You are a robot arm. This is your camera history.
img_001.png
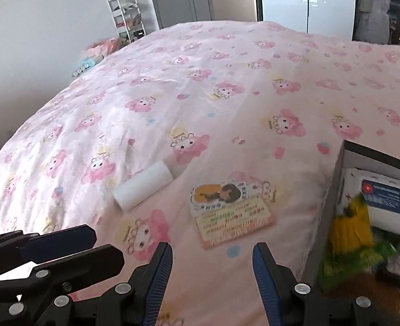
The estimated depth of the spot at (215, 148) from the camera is 40.8 centimetres.
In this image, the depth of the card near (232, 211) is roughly 31.0 centimetres.
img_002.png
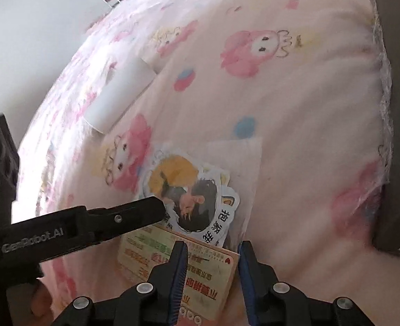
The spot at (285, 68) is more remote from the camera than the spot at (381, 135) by 5.4 centimetres.
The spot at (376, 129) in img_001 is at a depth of 38.6 centimetres.
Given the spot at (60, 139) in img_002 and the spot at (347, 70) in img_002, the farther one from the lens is the spot at (60, 139) in img_002.
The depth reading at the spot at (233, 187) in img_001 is 33.9 centimetres.
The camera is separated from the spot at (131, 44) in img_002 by 35.0 centimetres.
